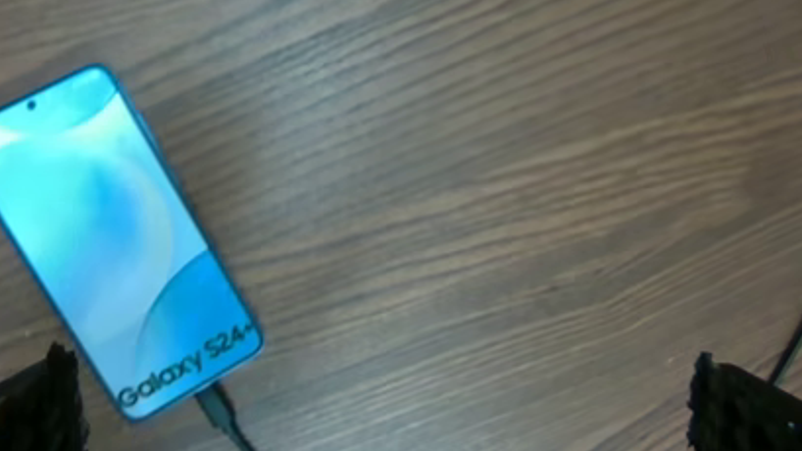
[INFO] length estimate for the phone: 158 millimetres
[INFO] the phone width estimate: 73 millimetres
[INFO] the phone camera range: 288 millimetres
